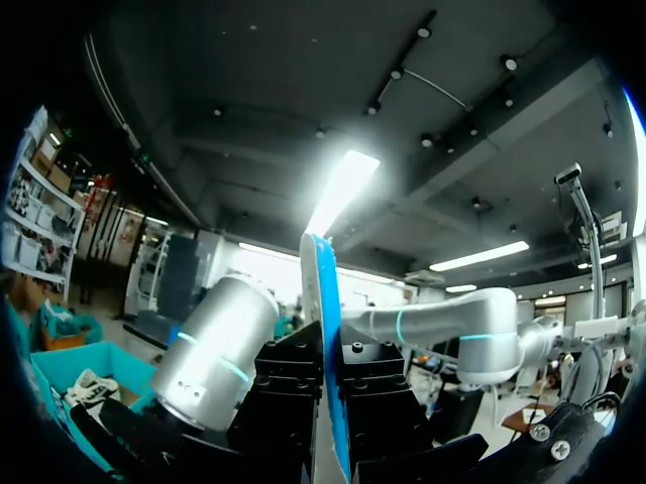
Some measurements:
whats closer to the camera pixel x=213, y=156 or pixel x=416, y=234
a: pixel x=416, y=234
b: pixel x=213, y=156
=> b
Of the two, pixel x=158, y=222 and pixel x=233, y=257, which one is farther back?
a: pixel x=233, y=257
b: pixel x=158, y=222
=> a
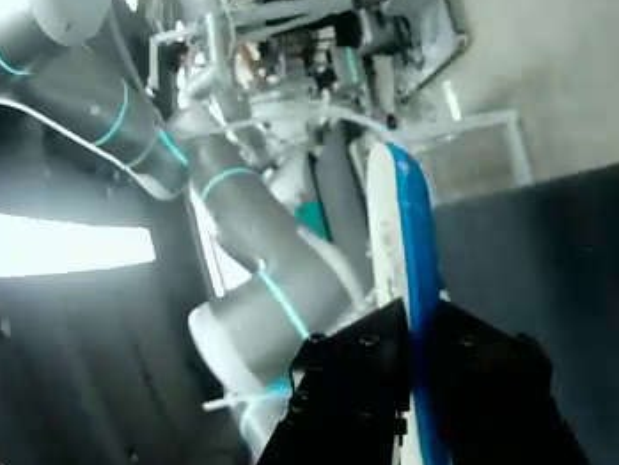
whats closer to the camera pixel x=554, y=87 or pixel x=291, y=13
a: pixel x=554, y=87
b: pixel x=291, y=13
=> a
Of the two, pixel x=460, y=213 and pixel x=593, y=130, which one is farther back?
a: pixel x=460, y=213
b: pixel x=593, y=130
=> b
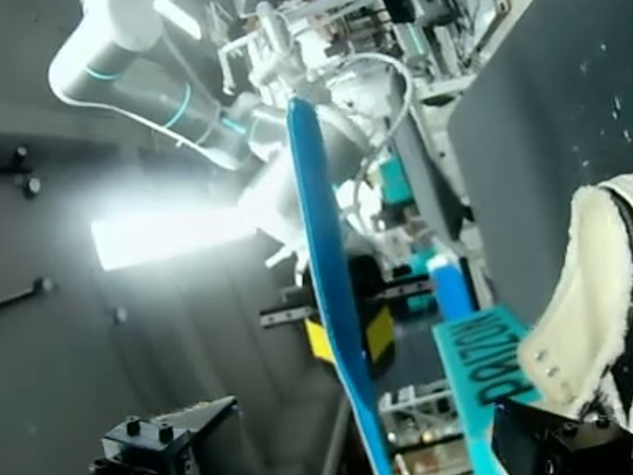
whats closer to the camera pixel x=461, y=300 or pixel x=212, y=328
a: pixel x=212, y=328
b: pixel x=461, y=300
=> b
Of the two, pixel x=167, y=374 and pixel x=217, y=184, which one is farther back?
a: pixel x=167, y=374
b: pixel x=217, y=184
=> b
